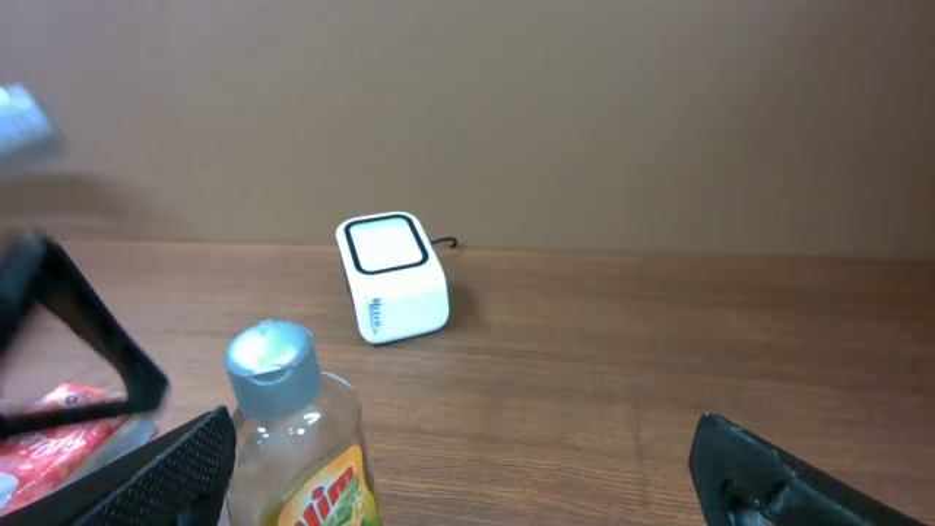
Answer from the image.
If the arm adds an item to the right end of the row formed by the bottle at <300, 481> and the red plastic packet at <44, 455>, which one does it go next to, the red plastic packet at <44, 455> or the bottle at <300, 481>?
the bottle
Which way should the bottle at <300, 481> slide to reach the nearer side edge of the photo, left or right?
left
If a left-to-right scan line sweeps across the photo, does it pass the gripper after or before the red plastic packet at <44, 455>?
after
